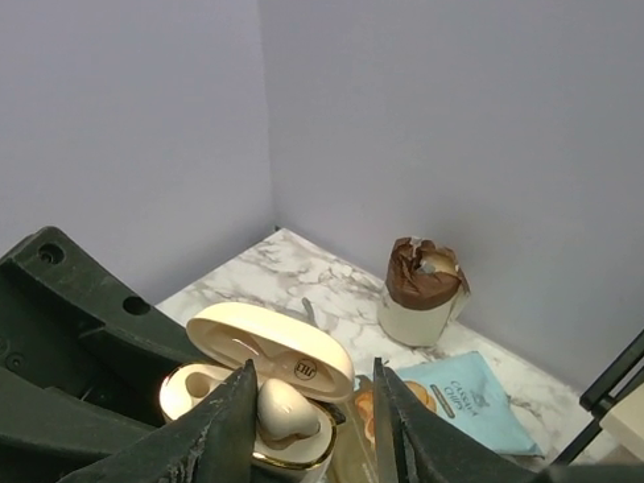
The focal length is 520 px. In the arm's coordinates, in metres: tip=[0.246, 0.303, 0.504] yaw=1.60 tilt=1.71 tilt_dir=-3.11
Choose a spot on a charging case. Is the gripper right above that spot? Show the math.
Charging case: at (288, 350)
Going straight down, the gripper lands at: (313, 396)
Gap right in the picture ~ -0.008 m
Gap up in the picture ~ 0.007 m
Picture right, in the arm's axes = (cos(yaw), sin(yaw)) = (cos(1.60), sin(1.60)) = (-0.029, 1.000)
Picture up, in the arm's axes = (-sin(yaw), cos(yaw)) = (-1.000, -0.029)
Move = gap right * picture right + gap up * picture up = -0.008 * (-0.029, 1.000) + 0.007 * (-1.000, -0.029) = (-0.007, -0.008) m
New position = tip + move = (0.246, 0.303) + (-0.007, -0.008) = (0.239, 0.295) m
Length of the move = sqrt((-0.007)**2 + (-0.008)**2) = 0.011 m
Lined up (within 0.02 m)? 0.011 < 0.02, so yes
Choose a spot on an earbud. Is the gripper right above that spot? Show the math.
Earbud: at (288, 418)
Going straight down, the gripper lands at: (313, 396)
Gap right in the picture ~ -0.007 m
Gap up in the picture ~ -0.007 m
Picture right, in the arm's axes = (cos(yaw), sin(yaw)) = (cos(1.60), sin(1.60)) = (-0.029, 1.000)
Picture up, in the arm's axes = (-sin(yaw), cos(yaw)) = (-1.000, -0.029)
Move = gap right * picture right + gap up * picture up = -0.007 * (-0.029, 1.000) + (-0.007) * (-1.000, -0.029) = (0.007, -0.007) m
New position = tip + move = (0.246, 0.303) + (0.007, -0.007) = (0.253, 0.296) m
Length of the move = sqrt(0.007**2 + (-0.007)**2) = 0.010 m
Lined up (within 0.02 m)? 0.010 < 0.02, so yes
